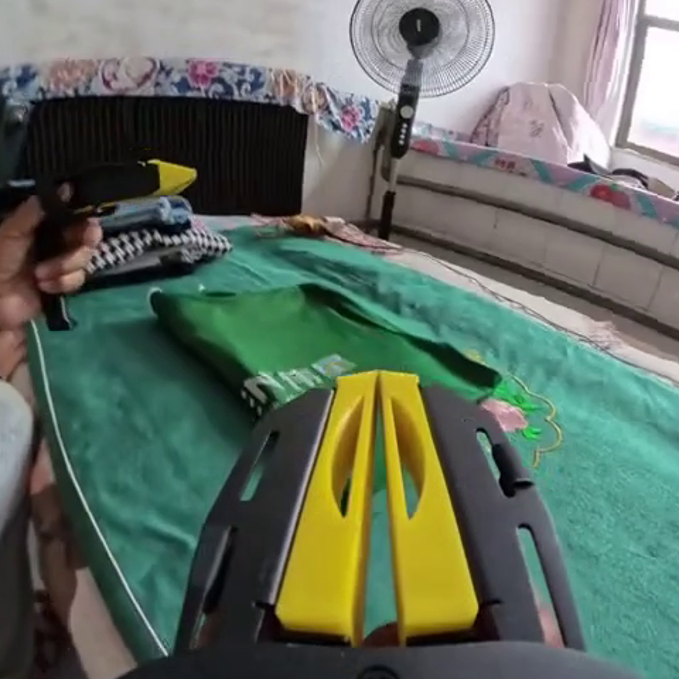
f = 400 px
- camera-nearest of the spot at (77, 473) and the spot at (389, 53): the spot at (77, 473)
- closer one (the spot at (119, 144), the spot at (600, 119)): the spot at (119, 144)
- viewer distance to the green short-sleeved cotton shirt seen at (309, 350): 534 mm
